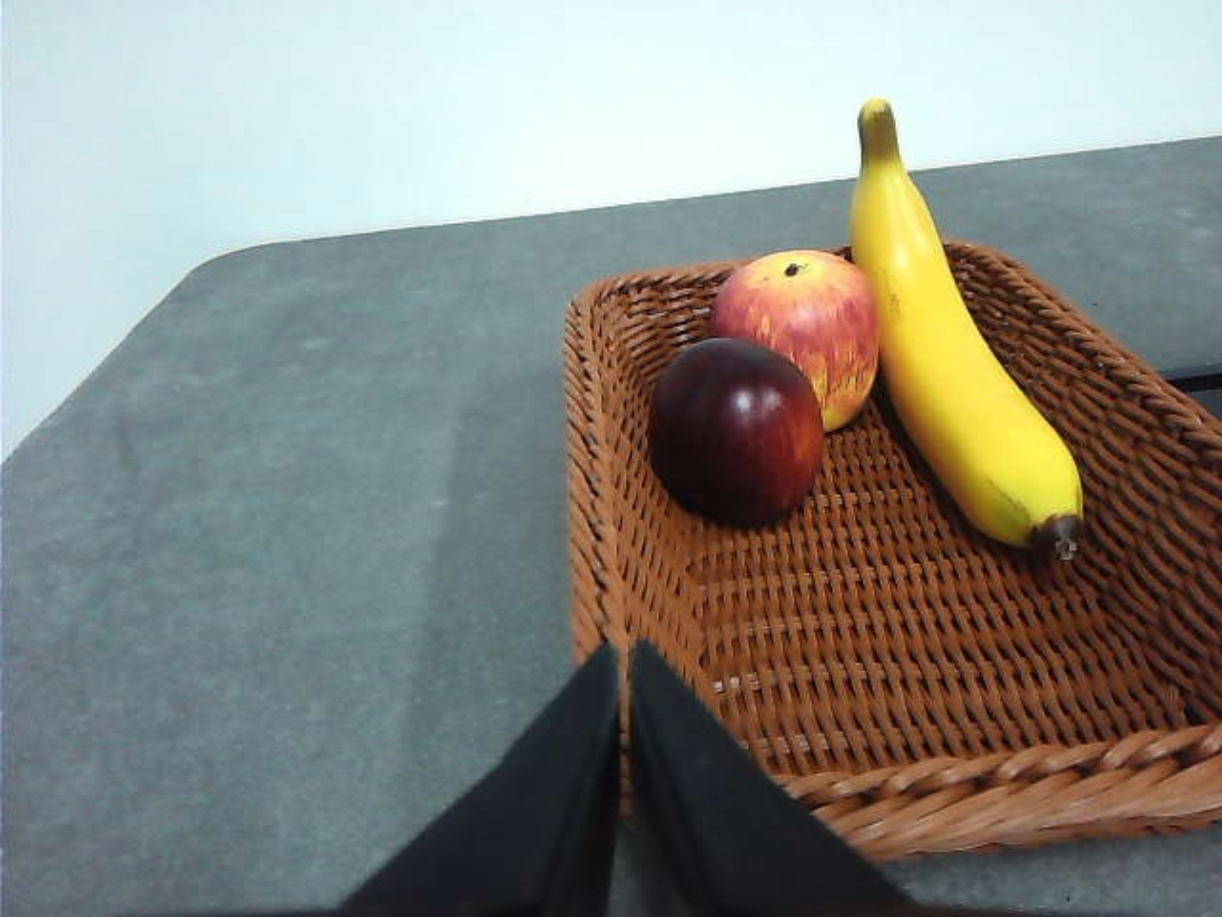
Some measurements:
Operator: The location of the red-yellow apple at <804, 304>: how do I move the banana at <990, 447> there, using the camera's left/right, up/down and forward/back?
A. 5 cm right / 6 cm down / 4 cm forward
B. 5 cm right / 6 cm up / 4 cm forward
C. 5 cm left / 6 cm up / 4 cm forward
D. 5 cm left / 6 cm down / 4 cm forward
Robot: C
Operator: Looking at this image, is the banana placed to the right or the left of the dark red-purple fruit at <736, 425>?
A. left
B. right
Robot: B
Operator: From the camera's view, to reach the dark red-purple fruit at <736, 425>, which way must the wicker basket at <951, 692> travel horizontally?
A. left
B. right
Robot: A
Operator: Is the dark red-purple fruit at <736, 425> thinner than 3 cm in width?
A. Yes
B. No
Robot: B
Operator: In the displayed image, does the dark red-purple fruit at <736, 425> lie down or up relative to the wicker basket at <951, 692>?
A. down
B. up
Robot: B
